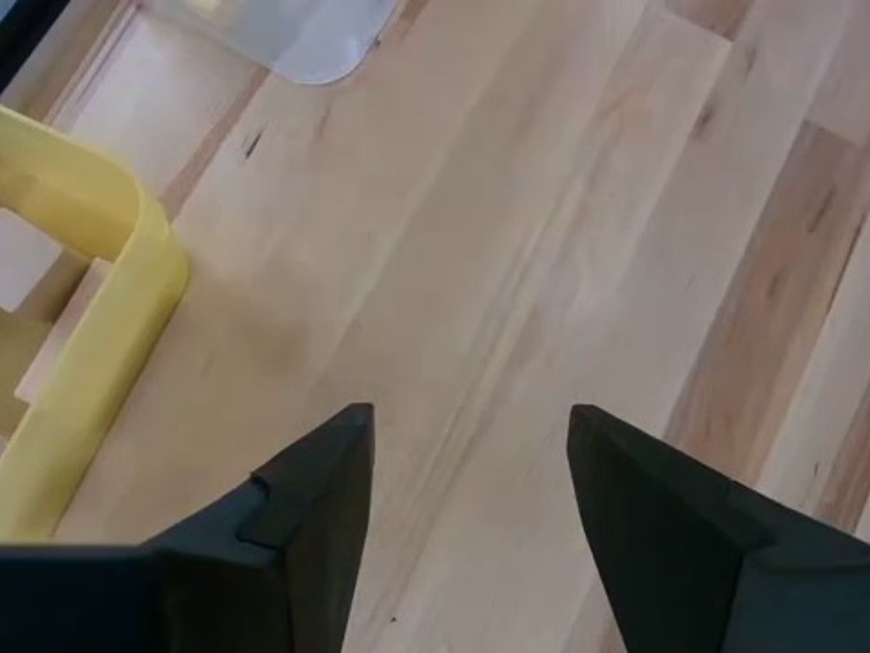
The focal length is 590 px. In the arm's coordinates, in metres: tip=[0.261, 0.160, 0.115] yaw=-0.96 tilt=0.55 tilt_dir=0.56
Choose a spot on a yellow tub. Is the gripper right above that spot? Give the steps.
Yellow tub: pixel (80, 196)
Where the gripper would land: (446, 442)
Error right in the picture ~ -0.150 m
Error up in the picture ~ 0.099 m
Picture right, in the arm's axes = (cos(yaw), sin(yaw)) = (cos(-0.96), sin(-0.96)) = (0.574, -0.819)
Picture up, in the arm's axes = (-sin(yaw), cos(yaw)) = (0.819, 0.574)
Move = error right * picture right + error up * picture up = -0.150 * (0.574, -0.819) + 0.099 * (0.819, 0.574) = (-0.005, 0.180) m
Target = tip + move = (0.261, 0.160) + (-0.005, 0.180) = (0.256, 0.340) m
Length of the move = sqrt((-0.005)**2 + 0.180**2) = 0.180 m
Lined up (within 0.02 m)? 0.180 >= 0.02, so no
